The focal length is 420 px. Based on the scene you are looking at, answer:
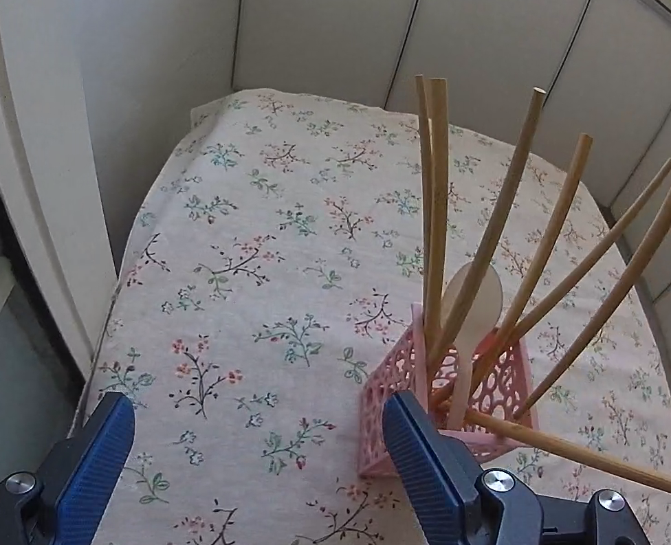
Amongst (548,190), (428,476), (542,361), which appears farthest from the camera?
(548,190)

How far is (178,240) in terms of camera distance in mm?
327

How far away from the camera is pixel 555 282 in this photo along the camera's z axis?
1.498ft

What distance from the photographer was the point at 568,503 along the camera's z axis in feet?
0.239

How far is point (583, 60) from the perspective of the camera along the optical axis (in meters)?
0.860

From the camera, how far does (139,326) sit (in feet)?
0.896

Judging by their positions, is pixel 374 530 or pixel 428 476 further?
pixel 374 530

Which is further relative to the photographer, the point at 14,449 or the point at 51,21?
the point at 14,449

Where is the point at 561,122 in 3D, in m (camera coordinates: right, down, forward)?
(0.641, -0.408, 1.005)

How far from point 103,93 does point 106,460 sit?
18.23 inches

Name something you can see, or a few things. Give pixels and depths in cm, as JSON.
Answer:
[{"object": "pink holder", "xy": [447, 395], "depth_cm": 24.2}, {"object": "floral tablecloth", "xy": [245, 285], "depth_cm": 33.6}, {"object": "spoon", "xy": [487, 299], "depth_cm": 21.4}]

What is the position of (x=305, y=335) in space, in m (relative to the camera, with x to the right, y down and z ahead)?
(-0.022, 0.047, 0.319)

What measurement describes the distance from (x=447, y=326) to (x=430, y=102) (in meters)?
0.105

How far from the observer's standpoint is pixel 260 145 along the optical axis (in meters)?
0.460

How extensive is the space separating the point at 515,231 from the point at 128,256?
43.2cm

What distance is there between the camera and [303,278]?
35.9 centimetres

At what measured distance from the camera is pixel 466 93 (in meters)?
0.989

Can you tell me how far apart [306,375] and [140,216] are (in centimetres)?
22.1
